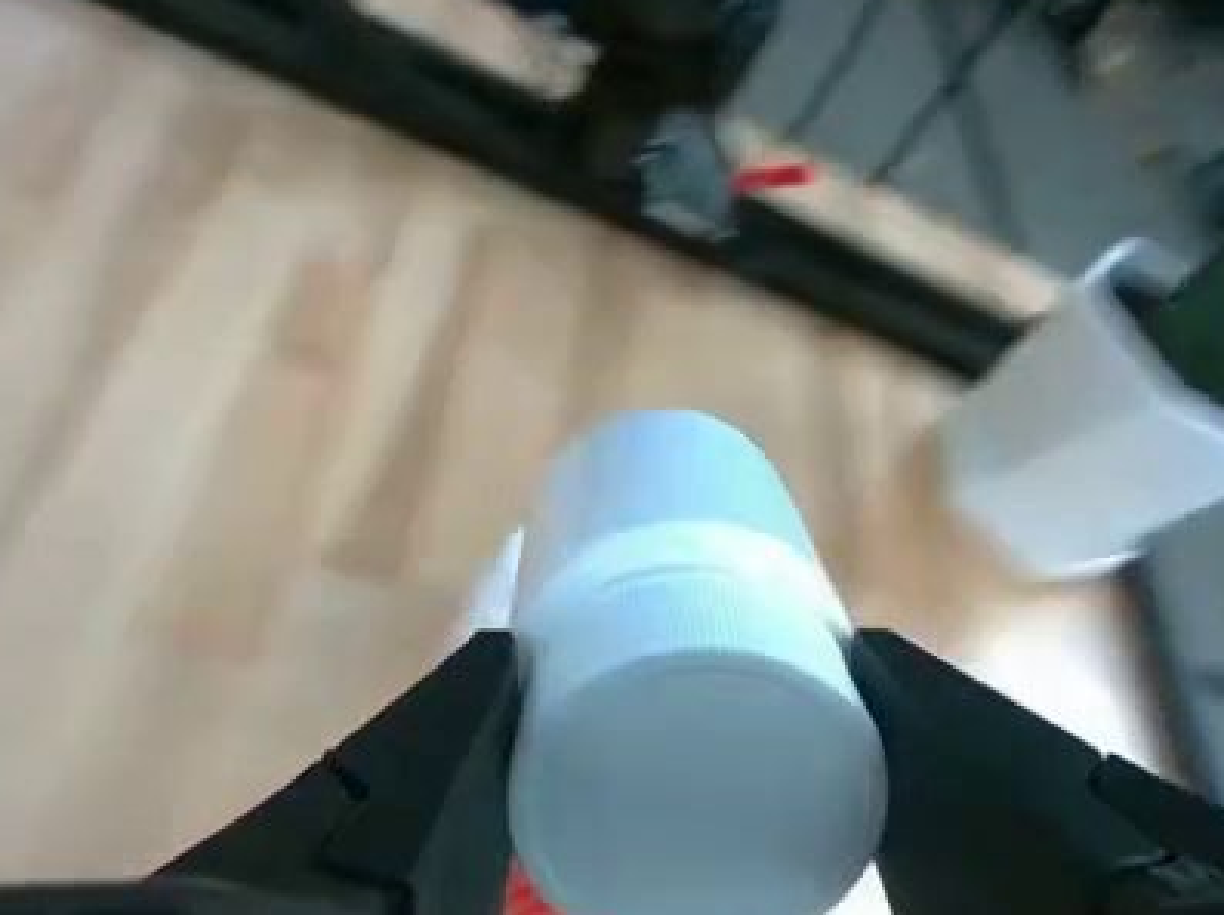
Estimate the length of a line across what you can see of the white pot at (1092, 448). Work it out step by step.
Physical size: about 12.0 cm
Edges: (1027, 337), (1201, 507)
Size in the image = sqrt((1201 - 1027)^2 + (507 - 337)^2) = 243 px
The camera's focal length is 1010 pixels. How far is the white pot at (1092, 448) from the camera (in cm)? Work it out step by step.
Depth = focal length * physical size / size in the image = 1010 * 12.0 / 243 = 49.9 cm
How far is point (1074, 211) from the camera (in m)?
3.032
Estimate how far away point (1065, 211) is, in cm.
299.7
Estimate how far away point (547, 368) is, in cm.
49.4
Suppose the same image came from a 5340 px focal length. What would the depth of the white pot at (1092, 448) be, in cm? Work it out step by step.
Depth = focal length * physical size / size in the image = 5340 * 12.0 / 243 = 263.7 cm
